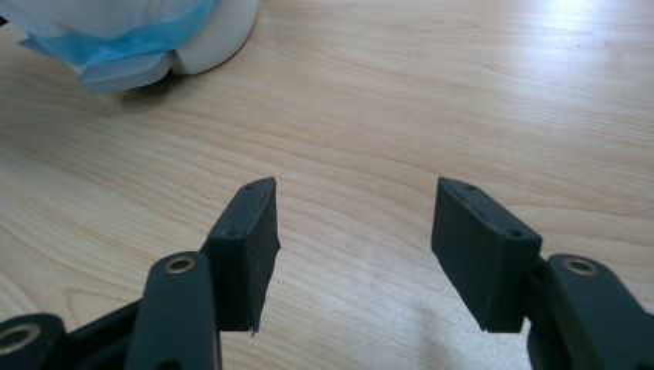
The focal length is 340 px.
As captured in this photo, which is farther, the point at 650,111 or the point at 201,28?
the point at 201,28

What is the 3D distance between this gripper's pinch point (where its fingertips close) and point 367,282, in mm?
51

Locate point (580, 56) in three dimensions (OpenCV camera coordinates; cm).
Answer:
(16.2, -8.2, 21.2)

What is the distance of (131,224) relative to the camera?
189 millimetres

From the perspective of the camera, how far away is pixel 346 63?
0.820 feet

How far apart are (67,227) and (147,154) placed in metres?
0.063

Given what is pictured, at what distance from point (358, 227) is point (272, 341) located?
64 mm

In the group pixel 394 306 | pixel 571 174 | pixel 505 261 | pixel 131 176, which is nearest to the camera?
pixel 505 261

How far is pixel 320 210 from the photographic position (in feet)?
0.570

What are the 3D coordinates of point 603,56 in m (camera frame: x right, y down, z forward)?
(0.173, -0.080, 0.208)

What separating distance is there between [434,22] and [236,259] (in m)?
0.264

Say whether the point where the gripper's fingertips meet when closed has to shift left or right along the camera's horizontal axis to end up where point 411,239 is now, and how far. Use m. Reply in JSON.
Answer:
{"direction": "right", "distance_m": 0.030}

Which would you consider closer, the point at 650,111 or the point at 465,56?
the point at 650,111

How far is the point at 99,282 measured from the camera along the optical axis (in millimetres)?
169

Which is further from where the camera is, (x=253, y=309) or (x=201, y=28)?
(x=201, y=28)

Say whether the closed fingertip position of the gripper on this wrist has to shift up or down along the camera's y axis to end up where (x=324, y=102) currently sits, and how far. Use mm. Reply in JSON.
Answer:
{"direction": "up", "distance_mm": 62}

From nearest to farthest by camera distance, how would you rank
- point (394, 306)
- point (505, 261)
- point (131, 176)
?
point (505, 261) → point (394, 306) → point (131, 176)

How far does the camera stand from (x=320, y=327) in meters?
0.138

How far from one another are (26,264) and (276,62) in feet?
0.682

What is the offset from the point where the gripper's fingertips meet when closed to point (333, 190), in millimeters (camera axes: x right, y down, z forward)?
(-5, -3, 68)

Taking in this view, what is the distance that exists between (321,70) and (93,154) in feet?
0.571

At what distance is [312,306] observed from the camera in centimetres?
14.4

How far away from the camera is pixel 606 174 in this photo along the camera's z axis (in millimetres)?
159

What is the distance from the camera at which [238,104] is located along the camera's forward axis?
24.3 centimetres

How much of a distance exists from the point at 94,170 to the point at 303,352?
0.620 feet

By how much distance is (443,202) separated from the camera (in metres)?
0.100

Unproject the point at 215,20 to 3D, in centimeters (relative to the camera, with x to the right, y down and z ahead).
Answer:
(-8.5, -12.6, 25.6)
